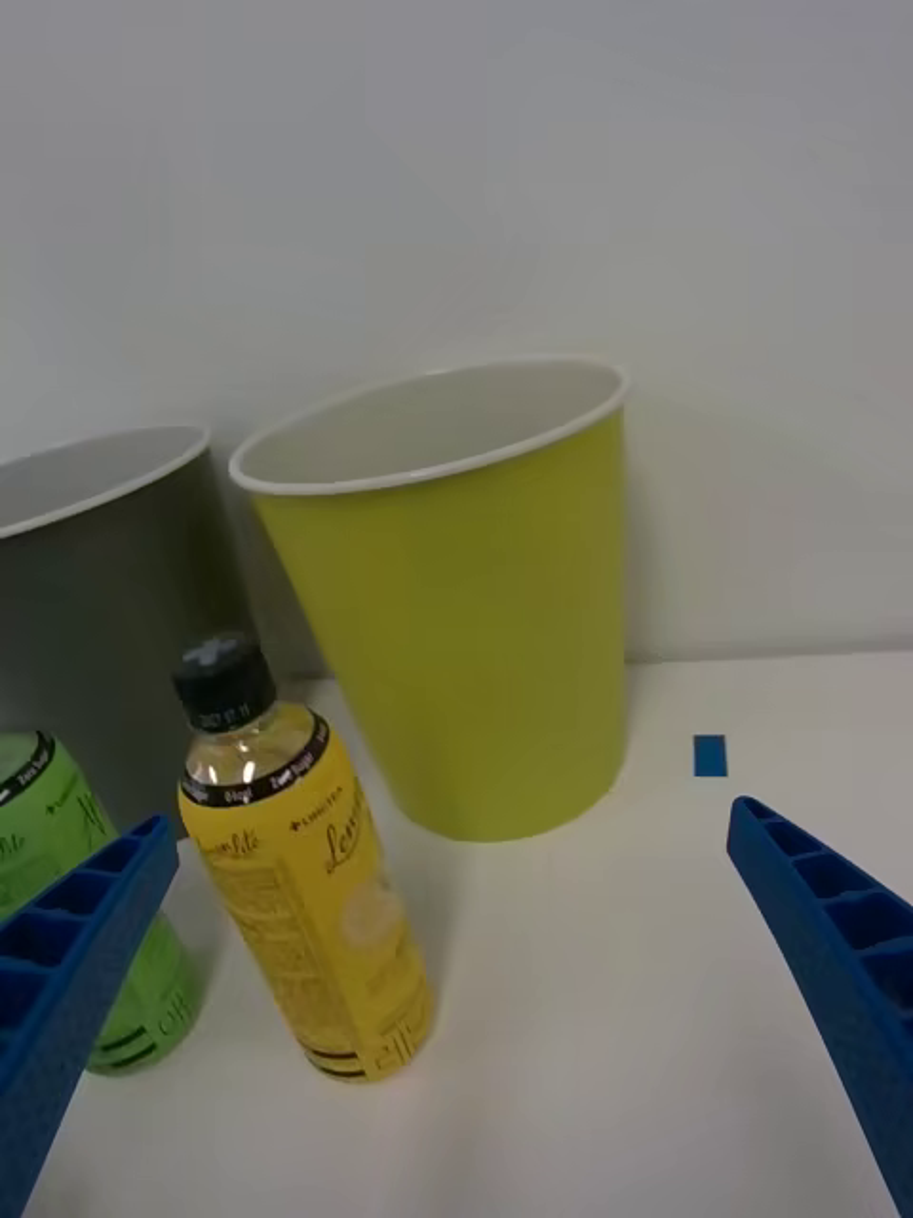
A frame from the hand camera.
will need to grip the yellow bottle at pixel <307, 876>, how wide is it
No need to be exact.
0.06 meters
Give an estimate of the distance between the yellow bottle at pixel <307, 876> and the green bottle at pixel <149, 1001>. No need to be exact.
0.15 meters
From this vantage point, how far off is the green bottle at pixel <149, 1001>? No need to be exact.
0.34 meters
